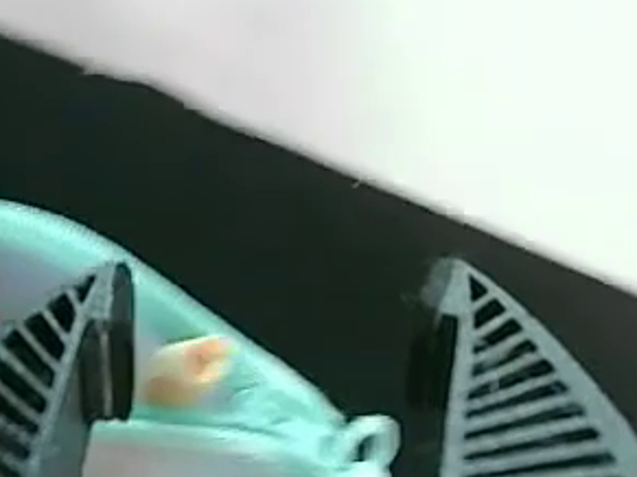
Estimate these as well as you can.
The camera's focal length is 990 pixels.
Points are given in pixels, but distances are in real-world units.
(1) How far is the spot at (436, 12) located from the spot at (211, 31)?
Solution: 0.132 metres
(2) Where along the depth axis is the spot at (375, 335), counting from the camera?
Solution: 0.498 metres
(3) Of the spot at (246, 103) and the spot at (436, 12), is the latter farther from the camera? (yes/no)
Solution: no
(4) Distance of the spot at (193, 211) from the lens?
Solution: 0.533 metres
